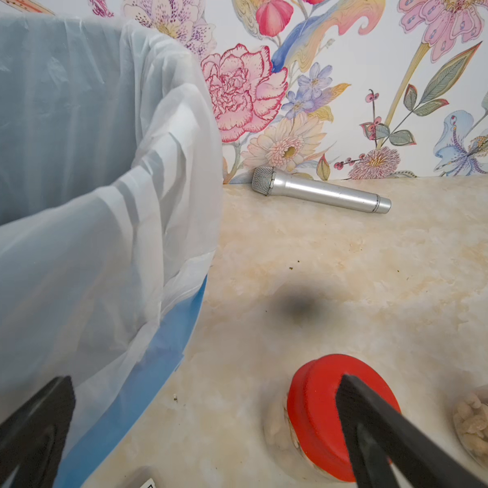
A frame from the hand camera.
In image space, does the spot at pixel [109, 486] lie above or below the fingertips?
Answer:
below
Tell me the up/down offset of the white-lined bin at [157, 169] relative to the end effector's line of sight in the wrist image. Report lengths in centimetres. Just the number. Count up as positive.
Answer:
6.2
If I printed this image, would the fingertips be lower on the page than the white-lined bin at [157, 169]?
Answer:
yes
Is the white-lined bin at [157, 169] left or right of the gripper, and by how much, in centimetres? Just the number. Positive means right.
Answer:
-1.9
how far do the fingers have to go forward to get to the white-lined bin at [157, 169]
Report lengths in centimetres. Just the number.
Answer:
4.6
